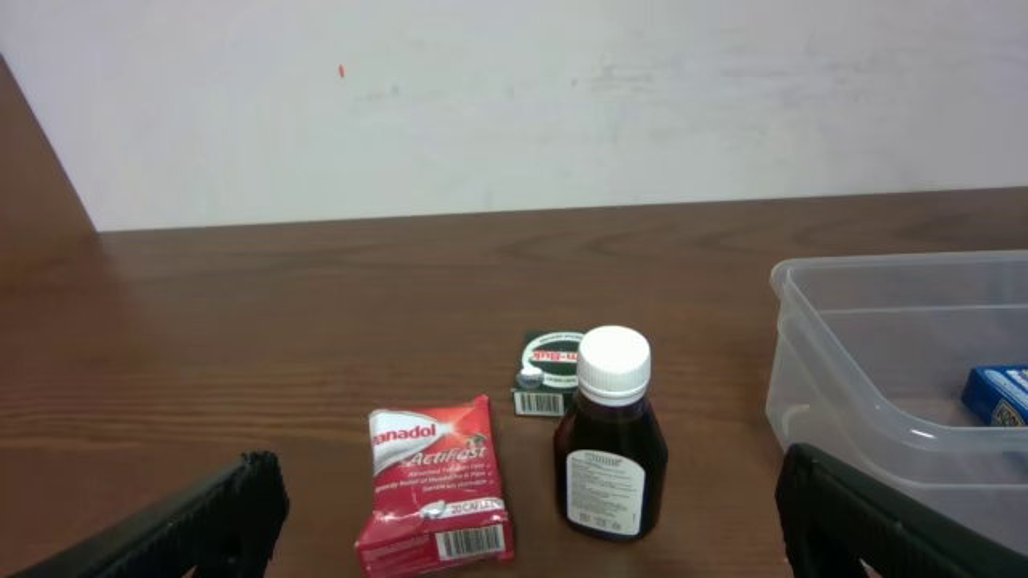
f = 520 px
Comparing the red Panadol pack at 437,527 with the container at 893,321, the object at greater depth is the container.
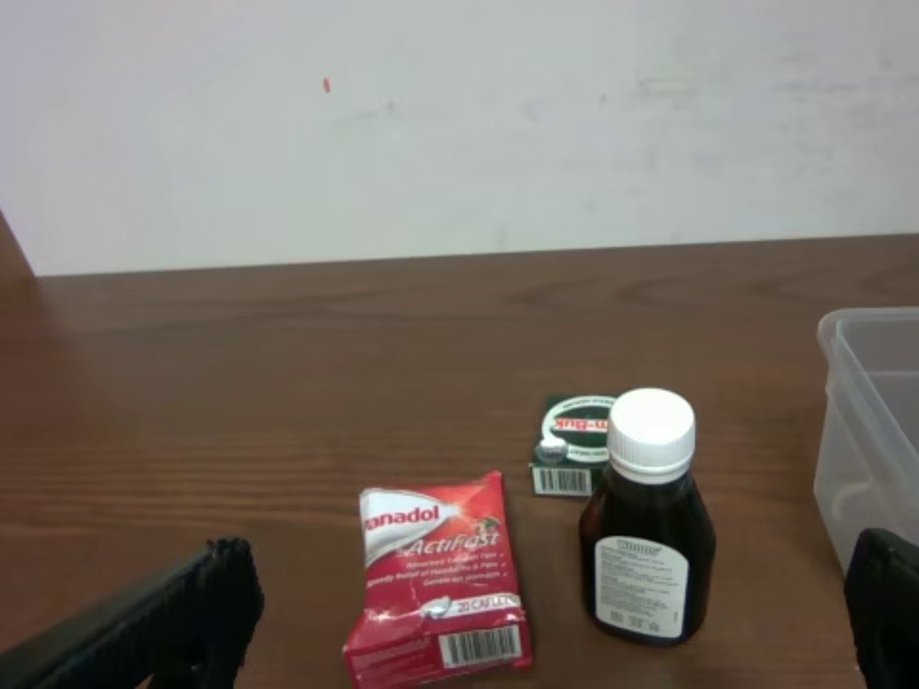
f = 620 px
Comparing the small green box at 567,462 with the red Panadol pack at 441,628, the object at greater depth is the small green box.
